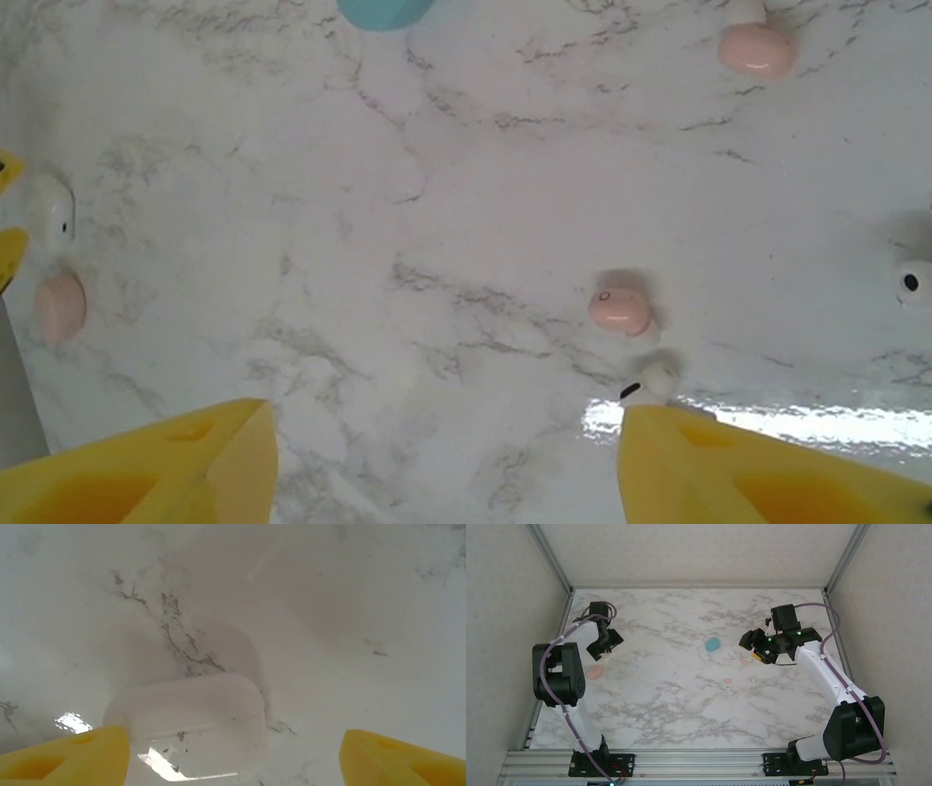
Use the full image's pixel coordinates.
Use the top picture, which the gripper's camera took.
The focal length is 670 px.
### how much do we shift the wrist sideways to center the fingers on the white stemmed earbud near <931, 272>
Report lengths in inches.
Maybe 5.1 inches to the right.

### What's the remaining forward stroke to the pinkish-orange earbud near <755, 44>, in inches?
4.8 inches or so.

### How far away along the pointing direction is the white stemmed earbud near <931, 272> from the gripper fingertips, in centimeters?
About 8.0 centimeters along the axis.

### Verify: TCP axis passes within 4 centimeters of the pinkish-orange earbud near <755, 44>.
No

